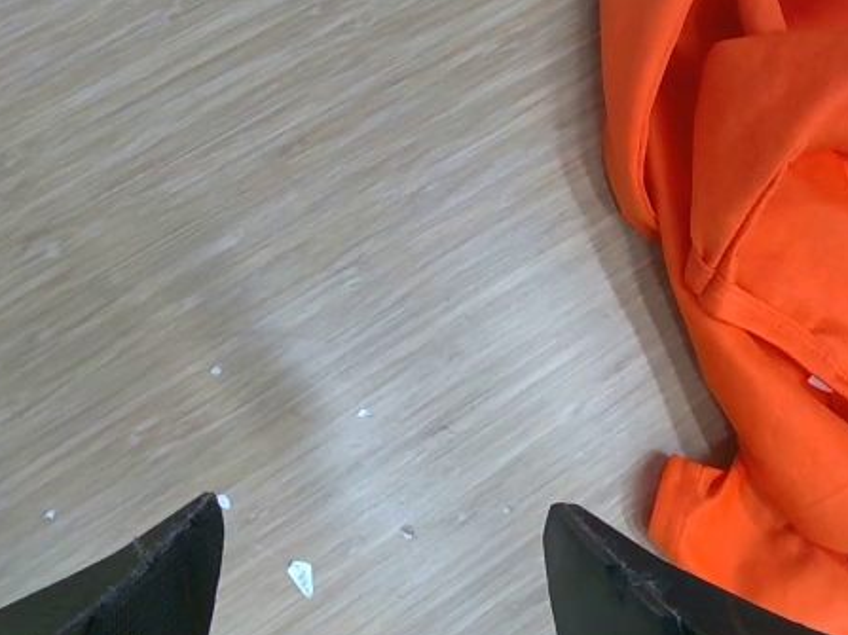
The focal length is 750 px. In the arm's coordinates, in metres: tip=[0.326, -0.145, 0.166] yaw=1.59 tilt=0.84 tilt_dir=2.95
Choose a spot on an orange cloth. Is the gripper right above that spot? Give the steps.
Orange cloth: at (807, 110)
Where the gripper would land: (302, 446)
Offset right in the image ~ 0.162 m
Offset up in the image ~ 0.119 m
Image right, in the arm's axes = (cos(yaw), sin(yaw)) = (cos(1.59), sin(1.59)) = (-0.019, 1.000)
Image up, in the arm's axes = (-sin(yaw), cos(yaw)) = (-1.000, -0.019)
Move = offset right * image right + offset up * image up = 0.162 * (-0.019, 1.000) + 0.119 * (-1.000, -0.019) = (-0.122, 0.160) m
Target = tip + move = (0.326, -0.145) + (-0.122, 0.160) = (0.204, 0.015) m
Length of the move = sqrt((-0.122)**2 + 0.160**2) = 0.201 m
Lined up (within 0.02 m)? 0.201 >= 0.02, so no
